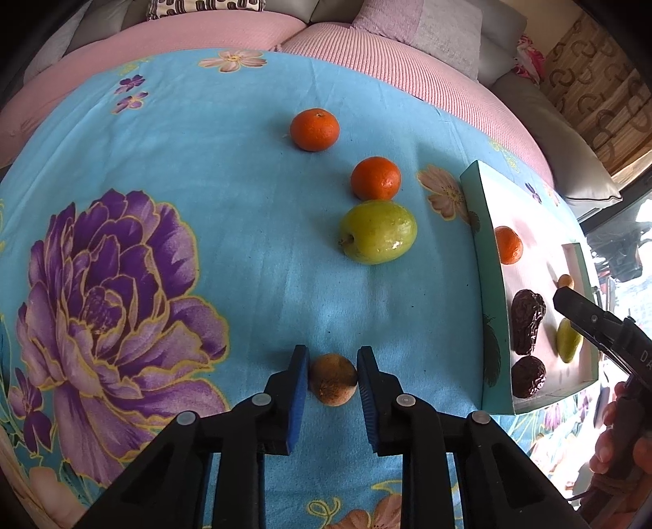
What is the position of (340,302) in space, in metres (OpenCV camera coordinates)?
(0.005, 0.009, 0.141)

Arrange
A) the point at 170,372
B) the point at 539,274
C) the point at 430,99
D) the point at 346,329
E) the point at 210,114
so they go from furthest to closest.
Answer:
the point at 430,99 → the point at 539,274 → the point at 210,114 → the point at 346,329 → the point at 170,372

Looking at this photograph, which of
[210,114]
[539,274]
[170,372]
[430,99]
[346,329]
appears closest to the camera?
[170,372]

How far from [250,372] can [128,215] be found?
125 millimetres

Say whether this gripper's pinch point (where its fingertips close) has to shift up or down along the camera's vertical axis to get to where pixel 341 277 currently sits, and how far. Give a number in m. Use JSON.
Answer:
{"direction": "up", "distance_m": 0.041}

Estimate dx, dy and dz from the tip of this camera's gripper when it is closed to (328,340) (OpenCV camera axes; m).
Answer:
(-0.001, -0.006, 0.001)

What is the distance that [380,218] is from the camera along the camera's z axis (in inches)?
5.10

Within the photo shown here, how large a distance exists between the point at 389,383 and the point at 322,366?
3.5cm

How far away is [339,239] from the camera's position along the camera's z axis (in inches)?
6.07

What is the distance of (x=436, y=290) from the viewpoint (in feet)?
0.536

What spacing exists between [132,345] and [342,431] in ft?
0.399

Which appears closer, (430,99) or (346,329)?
(346,329)

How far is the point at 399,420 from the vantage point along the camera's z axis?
69mm

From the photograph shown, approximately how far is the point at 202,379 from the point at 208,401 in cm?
1.2

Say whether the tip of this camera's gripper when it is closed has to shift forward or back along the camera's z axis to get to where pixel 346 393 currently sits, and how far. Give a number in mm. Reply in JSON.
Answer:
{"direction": "back", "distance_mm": 20}

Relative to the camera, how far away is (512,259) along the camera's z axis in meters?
0.173

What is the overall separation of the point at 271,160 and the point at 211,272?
94 millimetres

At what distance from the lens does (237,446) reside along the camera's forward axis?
5.4 cm

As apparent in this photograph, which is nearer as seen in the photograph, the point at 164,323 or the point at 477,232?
the point at 164,323

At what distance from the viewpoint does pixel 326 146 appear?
6.76 inches

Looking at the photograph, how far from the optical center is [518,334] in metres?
0.161

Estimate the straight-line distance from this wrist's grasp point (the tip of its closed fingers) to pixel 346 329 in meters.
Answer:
0.016

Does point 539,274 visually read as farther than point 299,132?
Yes

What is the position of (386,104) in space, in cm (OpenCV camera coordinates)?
(6.7, -21.8, 23.4)

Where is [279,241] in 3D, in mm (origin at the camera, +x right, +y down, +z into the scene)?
(-30, -26, 142)

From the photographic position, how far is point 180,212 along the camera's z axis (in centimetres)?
12.8

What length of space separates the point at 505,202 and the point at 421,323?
21.1 centimetres
